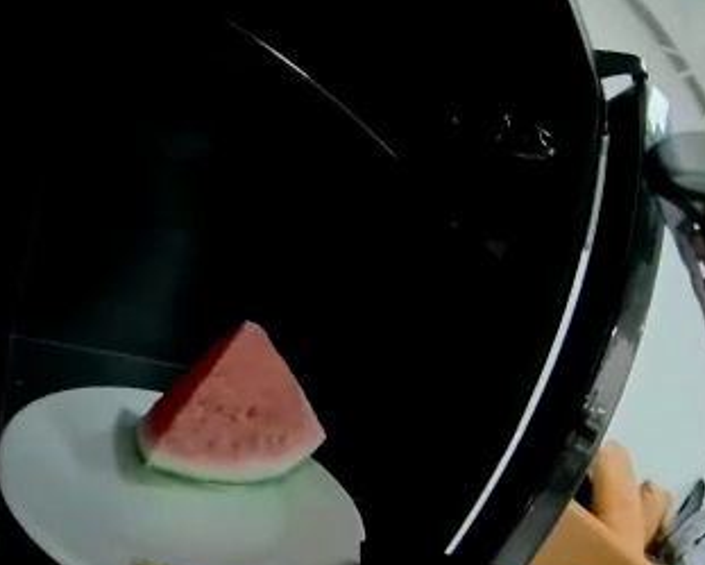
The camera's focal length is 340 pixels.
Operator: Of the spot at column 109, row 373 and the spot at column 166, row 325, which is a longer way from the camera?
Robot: the spot at column 166, row 325
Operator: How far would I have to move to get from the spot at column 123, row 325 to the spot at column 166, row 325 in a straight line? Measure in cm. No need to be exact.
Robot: 4cm
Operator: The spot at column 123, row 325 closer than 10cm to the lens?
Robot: no
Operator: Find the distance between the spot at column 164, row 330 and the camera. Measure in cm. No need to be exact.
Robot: 27cm
